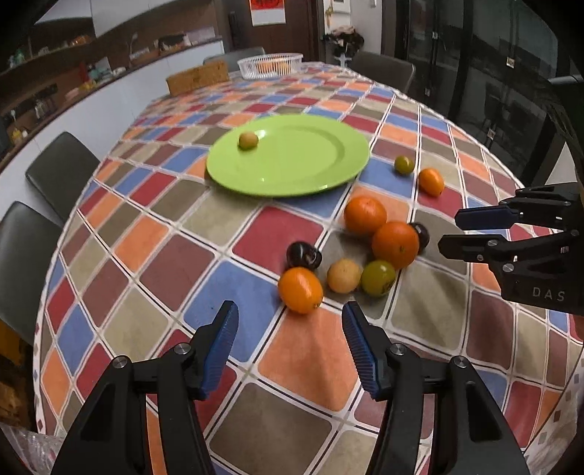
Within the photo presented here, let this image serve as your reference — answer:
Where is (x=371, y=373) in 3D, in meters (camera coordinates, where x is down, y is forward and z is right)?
(0.048, 0.067, 0.029)

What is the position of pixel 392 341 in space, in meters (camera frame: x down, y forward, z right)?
(0.078, 0.147, 0.077)

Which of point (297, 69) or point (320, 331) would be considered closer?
point (320, 331)

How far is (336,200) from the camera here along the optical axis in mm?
243

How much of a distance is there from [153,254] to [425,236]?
0.910 ft

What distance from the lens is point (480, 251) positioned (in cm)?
10.3

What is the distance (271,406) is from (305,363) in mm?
41

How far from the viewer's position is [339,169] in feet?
0.835

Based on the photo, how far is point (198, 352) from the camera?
74 mm

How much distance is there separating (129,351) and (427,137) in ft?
1.803

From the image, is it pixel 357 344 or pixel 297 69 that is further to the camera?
pixel 297 69

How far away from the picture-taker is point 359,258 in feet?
0.642

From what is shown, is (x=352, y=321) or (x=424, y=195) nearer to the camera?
(x=352, y=321)

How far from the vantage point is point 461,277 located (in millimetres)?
173

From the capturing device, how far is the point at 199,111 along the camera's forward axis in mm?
505

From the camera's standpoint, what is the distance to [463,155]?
318 millimetres

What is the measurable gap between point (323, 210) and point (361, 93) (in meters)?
0.494

